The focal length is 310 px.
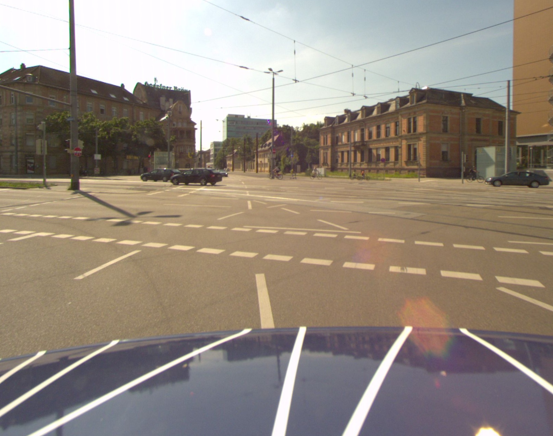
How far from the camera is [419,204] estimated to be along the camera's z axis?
13.4m

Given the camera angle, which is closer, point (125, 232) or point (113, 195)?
point (125, 232)

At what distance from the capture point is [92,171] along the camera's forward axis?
54.1 meters

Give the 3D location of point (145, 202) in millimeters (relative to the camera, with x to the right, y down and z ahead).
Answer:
(-5816, -764, 14760)

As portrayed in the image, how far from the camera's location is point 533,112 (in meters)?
51.7

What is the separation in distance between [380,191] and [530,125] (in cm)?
5410

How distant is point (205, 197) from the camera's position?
1754 centimetres

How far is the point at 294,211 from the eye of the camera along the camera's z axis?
11.8 meters

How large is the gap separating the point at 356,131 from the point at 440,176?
22415 mm

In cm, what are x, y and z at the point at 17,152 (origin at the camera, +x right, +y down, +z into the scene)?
(-4183, -1093, 5373)

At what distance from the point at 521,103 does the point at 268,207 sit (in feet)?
215

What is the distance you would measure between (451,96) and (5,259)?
5428 cm

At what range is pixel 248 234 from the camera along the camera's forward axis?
7900 millimetres

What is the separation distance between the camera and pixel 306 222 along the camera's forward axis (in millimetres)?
9627

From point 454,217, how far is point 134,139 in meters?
65.0

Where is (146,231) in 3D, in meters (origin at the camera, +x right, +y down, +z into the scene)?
(-3.31, 0.29, 8.59)

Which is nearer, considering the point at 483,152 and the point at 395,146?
the point at 483,152

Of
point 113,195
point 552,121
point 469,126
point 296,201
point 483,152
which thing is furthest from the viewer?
point 552,121

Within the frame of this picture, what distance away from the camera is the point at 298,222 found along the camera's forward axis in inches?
367

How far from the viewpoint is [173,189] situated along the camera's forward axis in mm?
22994

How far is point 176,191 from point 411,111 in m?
38.7

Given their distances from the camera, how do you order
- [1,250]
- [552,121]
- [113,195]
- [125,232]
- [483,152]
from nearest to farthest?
[1,250] < [125,232] < [113,195] < [483,152] < [552,121]

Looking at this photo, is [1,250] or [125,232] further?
[125,232]
